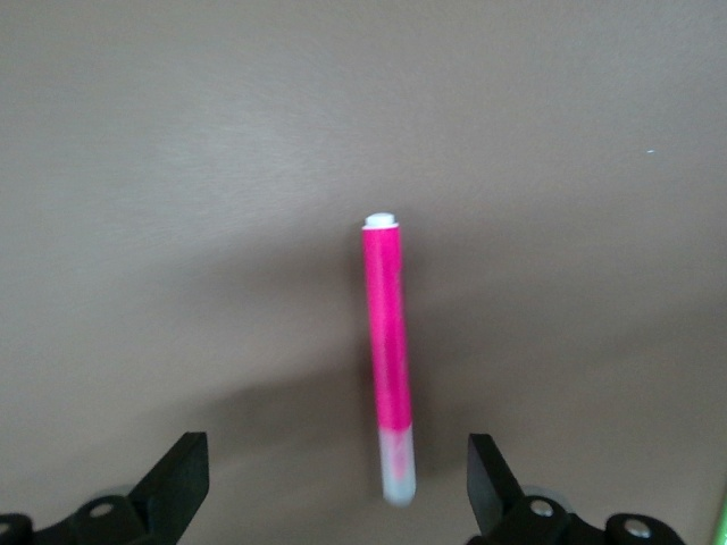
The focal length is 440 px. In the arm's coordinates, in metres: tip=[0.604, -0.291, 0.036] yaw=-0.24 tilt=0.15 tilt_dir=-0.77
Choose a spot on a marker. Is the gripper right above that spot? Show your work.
Marker: at (389, 352)
Where the gripper would land: (334, 401)
Gap right in the picture ~ 0.023 m
Gap up in the picture ~ 0.026 m
Picture right, in the arm's axes = (cos(yaw), sin(yaw)) = (cos(-0.24), sin(-0.24)) = (0.971, -0.238)
Picture up, in the arm's axes = (-sin(yaw), cos(yaw)) = (0.238, 0.971)
Move = gap right * picture right + gap up * picture up = 0.023 * (0.971, -0.238) + 0.026 * (0.238, 0.971) = (0.029, 0.020) m
New position = tip + move = (0.604, -0.291) + (0.029, 0.020) = (0.633, -0.271) m
Distance to move = sqrt(0.029**2 + 0.020**2) = 0.035 m
Lined up (within 0.02 m)? 0.035 >= 0.02, so no
